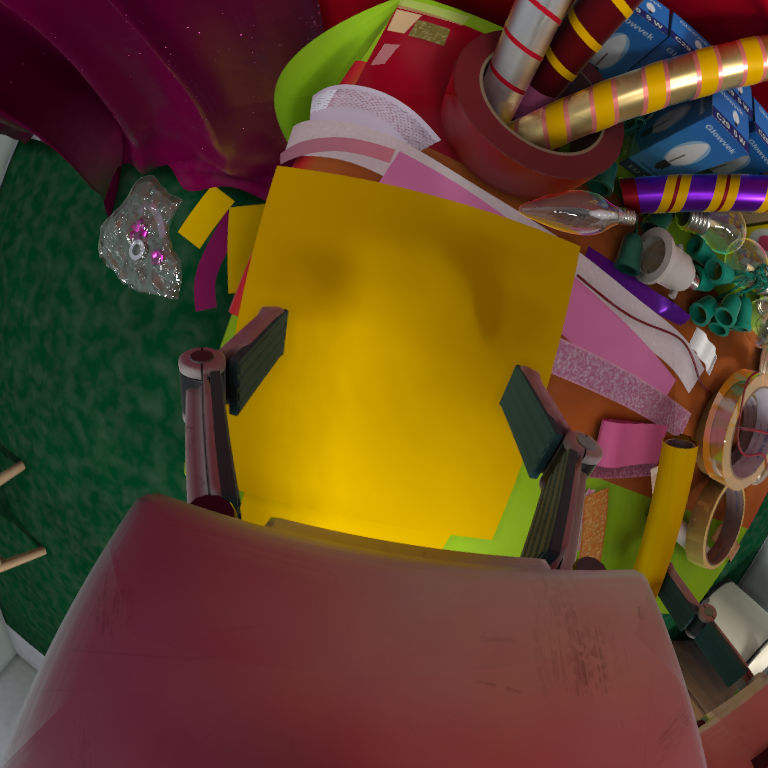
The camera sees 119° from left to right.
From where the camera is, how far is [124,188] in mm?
580

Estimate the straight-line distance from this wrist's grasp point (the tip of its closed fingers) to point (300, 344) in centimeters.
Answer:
7.5

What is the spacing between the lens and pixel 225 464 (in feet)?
0.27

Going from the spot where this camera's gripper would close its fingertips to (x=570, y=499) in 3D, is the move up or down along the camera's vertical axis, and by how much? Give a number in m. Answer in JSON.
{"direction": "down", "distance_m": 0.042}

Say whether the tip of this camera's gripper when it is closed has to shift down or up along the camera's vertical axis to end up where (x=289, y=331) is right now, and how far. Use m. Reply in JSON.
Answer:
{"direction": "up", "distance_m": 0.023}

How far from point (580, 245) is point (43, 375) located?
3.522ft

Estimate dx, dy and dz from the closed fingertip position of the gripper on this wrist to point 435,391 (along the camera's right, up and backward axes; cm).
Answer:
(2.4, -1.3, -5.3)

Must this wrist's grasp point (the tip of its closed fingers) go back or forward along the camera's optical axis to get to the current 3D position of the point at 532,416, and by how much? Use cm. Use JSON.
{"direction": "back", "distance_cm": 2.2}

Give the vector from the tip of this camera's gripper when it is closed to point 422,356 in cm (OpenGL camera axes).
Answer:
(1.6, 0.8, -4.8)

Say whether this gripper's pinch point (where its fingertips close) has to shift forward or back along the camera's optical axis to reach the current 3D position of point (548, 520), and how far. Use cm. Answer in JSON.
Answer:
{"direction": "back", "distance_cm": 7.9}

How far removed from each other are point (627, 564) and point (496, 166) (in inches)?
13.30

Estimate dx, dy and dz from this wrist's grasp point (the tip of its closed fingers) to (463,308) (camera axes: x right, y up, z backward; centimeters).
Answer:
(4.0, 3.7, -4.3)

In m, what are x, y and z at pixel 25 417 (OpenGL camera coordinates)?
(-0.970, -0.091, -0.667)

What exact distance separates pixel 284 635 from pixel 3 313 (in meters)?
1.19

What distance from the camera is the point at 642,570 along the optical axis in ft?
0.67

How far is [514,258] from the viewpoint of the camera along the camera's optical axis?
210 millimetres

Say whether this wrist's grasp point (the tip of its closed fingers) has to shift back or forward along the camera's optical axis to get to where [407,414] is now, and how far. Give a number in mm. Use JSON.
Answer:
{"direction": "forward", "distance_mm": 55}

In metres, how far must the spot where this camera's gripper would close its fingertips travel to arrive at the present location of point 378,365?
0.05

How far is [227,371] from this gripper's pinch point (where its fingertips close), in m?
0.08

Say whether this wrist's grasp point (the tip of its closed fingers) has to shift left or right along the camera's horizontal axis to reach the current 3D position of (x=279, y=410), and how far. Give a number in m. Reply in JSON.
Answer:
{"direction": "left", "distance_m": 0.073}
